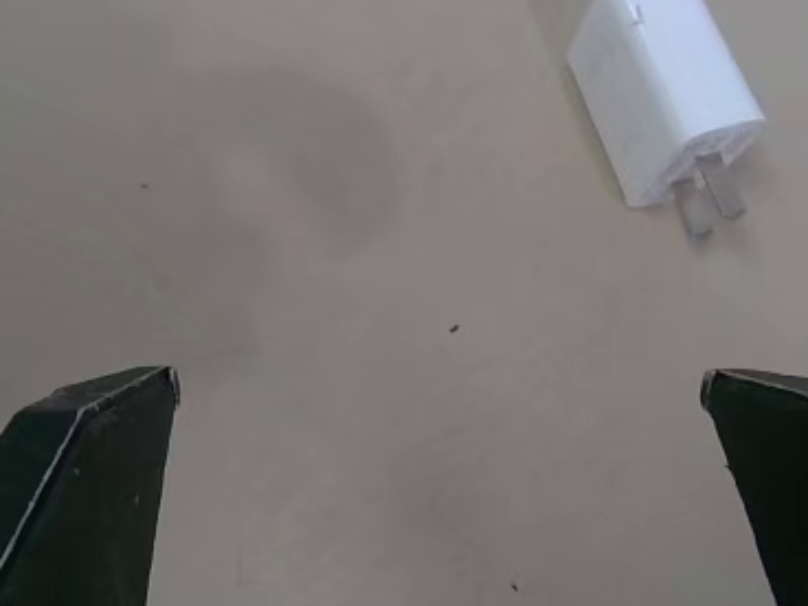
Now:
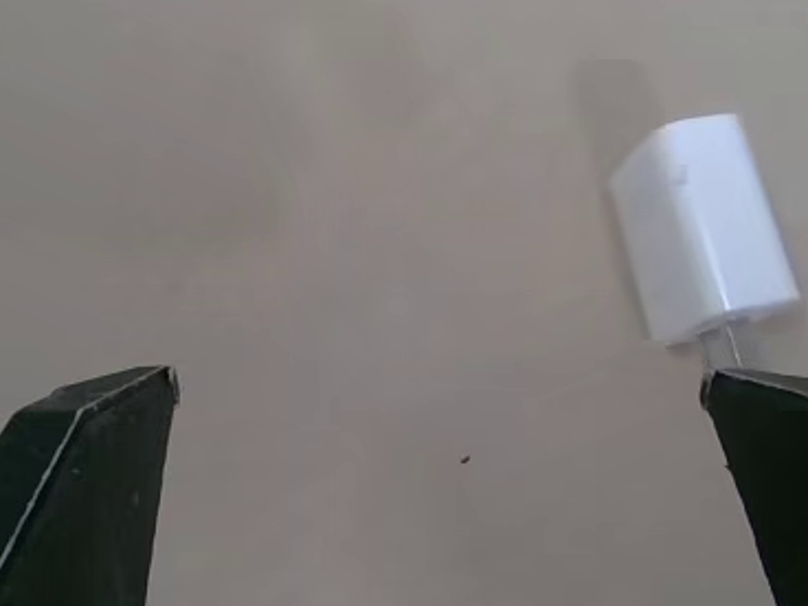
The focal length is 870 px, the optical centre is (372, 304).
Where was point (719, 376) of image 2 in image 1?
on the gripper
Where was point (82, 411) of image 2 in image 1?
on the gripper
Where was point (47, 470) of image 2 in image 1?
on the gripper
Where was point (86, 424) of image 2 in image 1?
on the gripper
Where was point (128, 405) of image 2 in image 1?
on the gripper
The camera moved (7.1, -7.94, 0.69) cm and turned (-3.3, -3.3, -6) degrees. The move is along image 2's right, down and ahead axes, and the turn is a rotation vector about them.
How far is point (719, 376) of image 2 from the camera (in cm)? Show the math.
Match in image 1: it moves with the camera, so can't triangulate
Depth ≈ 10.1 cm
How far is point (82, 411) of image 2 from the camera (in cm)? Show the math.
Match in image 1: it moves with the camera, so can't triangulate
Depth ≈ 7.7 cm
